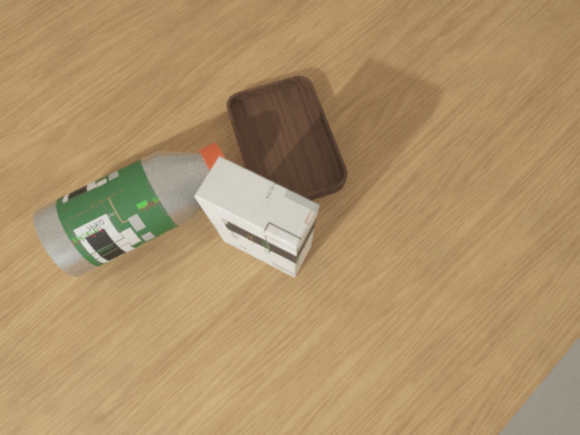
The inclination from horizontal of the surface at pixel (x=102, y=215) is 19°.
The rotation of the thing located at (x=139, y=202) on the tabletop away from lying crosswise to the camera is 29°.
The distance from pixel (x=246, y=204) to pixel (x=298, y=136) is 13.5 cm.
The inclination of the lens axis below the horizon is 73°.
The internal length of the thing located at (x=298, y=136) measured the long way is 9.7 cm.
